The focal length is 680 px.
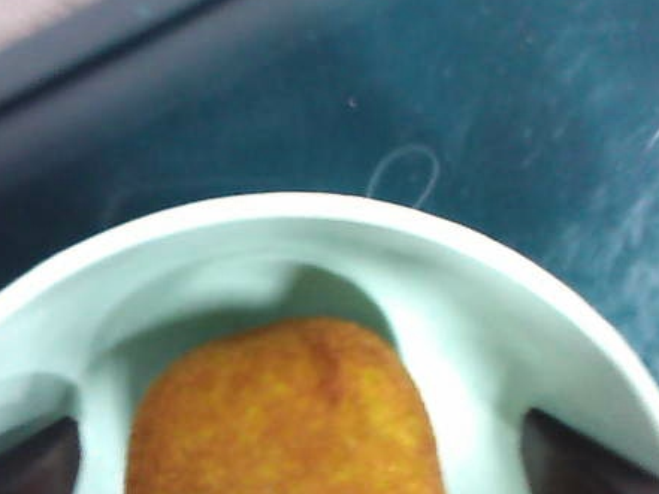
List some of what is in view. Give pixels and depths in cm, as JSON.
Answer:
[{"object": "fruit", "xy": [292, 478], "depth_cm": 9.9}]

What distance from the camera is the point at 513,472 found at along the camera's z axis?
13.1 cm

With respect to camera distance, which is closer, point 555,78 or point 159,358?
point 159,358

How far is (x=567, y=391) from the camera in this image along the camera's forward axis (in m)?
0.114

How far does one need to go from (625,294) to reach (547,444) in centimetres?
6.1

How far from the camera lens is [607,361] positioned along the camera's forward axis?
0.103 m

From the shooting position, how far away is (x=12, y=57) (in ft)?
0.462

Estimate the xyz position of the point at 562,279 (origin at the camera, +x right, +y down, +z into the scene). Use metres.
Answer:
(0.053, 0.007, 0.155)

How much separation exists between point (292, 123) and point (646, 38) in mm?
82

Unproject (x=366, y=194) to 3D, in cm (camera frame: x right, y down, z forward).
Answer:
(0.8, -1.1, 15.0)

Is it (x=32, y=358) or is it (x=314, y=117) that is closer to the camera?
(x=32, y=358)

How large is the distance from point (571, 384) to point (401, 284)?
3.5 centimetres

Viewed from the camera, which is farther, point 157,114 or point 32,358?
point 157,114

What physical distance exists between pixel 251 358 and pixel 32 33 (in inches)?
3.43

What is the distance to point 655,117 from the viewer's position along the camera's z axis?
0.158m

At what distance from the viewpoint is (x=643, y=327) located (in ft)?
0.519

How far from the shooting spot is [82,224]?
14.2cm

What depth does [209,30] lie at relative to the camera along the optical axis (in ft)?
0.476
